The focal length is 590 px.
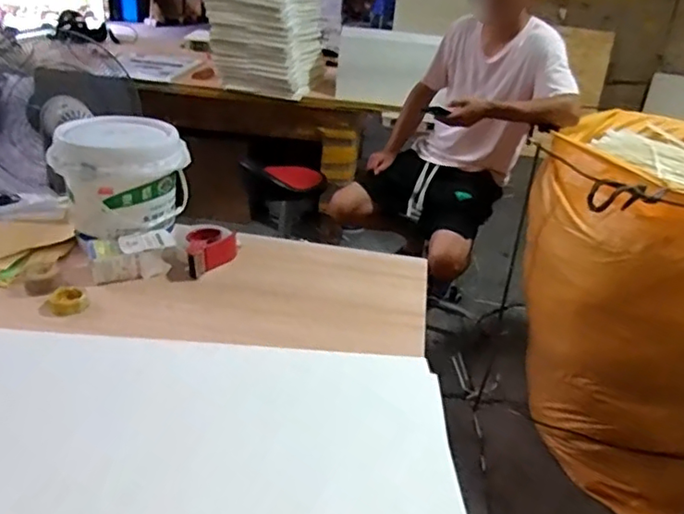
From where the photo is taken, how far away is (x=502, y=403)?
211.5 cm

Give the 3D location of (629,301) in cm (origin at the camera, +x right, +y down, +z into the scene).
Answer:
(74.0, 11.6, 152.0)

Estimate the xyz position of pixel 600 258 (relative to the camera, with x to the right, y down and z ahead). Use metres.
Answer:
(0.684, 0.004, 1.560)

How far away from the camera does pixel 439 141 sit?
2174 millimetres

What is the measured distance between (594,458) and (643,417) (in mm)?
202

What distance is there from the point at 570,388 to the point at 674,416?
0.932ft

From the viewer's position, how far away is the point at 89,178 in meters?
1.187

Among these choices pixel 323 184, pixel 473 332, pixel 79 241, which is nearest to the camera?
pixel 79 241

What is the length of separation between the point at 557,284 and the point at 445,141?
70.5 centimetres

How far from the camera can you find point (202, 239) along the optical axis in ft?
4.298

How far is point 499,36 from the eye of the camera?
1.977 meters

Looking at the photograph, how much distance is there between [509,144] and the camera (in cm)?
207.8

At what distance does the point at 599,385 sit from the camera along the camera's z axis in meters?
1.655

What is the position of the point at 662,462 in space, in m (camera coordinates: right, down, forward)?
(0.940, 0.603, 1.730)

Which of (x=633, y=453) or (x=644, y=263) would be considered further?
(x=633, y=453)

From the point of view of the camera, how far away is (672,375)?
161.4cm

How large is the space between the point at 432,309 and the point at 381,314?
145.0cm

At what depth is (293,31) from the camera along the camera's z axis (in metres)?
2.569

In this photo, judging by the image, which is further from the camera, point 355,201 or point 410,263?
point 355,201

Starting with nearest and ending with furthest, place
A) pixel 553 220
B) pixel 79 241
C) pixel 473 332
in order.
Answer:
pixel 79 241 < pixel 553 220 < pixel 473 332

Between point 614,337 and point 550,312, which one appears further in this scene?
point 550,312

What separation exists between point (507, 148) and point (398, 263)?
3.075 ft

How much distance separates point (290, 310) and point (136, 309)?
11.93 inches
